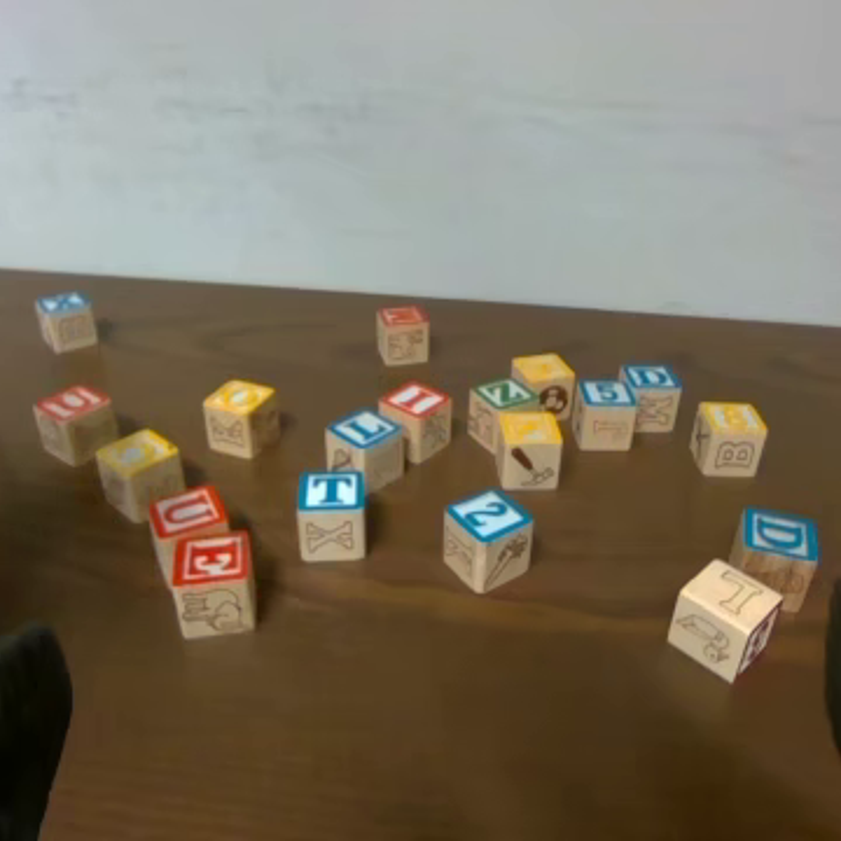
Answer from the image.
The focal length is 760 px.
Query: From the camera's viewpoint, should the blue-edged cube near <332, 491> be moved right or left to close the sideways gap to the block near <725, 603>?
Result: Right
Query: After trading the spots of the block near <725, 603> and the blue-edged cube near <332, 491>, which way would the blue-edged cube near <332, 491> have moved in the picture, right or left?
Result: Right
